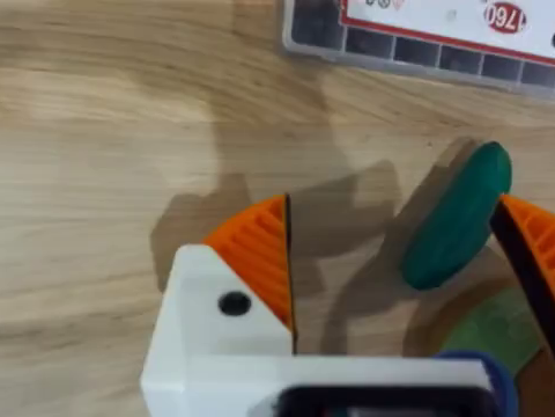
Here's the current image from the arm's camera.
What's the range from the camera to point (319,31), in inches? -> 7.1
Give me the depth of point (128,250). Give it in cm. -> 20.5
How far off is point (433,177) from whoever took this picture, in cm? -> 24.1
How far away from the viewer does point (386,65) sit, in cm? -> 19.1
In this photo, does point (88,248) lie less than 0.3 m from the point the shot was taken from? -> Yes
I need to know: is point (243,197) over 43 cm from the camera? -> No
